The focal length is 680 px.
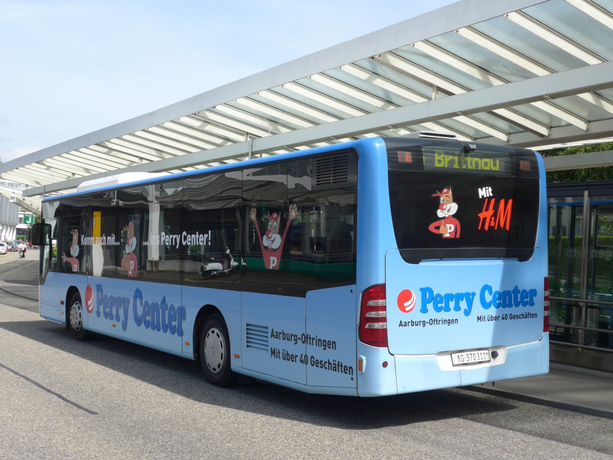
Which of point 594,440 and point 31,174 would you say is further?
point 31,174

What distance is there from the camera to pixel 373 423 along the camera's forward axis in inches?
267

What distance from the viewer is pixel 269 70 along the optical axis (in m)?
13.0

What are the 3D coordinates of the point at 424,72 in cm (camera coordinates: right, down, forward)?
(199, -265, 1150)

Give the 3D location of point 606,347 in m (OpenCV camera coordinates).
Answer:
(4.41, 1.73, 10.02)

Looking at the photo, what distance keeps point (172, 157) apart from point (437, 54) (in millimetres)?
10456

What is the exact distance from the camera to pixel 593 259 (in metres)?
10.0

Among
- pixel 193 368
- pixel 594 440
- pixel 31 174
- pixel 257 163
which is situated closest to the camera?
pixel 594 440

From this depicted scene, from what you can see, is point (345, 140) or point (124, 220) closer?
point (124, 220)

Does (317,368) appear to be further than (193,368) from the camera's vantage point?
No

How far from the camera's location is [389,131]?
16.5 metres

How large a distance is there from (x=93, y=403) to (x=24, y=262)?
58.3 meters

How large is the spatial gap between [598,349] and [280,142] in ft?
24.6

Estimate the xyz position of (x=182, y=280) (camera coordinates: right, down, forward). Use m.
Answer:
(-1.70, 0.69, 9.36)

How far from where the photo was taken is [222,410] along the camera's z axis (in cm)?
726

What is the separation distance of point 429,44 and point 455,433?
633 centimetres

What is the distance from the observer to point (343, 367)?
6.48 metres

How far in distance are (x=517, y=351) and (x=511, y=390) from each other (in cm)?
150

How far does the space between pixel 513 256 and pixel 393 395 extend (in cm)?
238

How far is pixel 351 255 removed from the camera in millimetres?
6453

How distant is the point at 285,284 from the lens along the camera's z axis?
7.31 m

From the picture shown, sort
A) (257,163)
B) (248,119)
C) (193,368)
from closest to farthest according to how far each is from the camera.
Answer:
(257,163)
(193,368)
(248,119)

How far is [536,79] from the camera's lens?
9406 mm
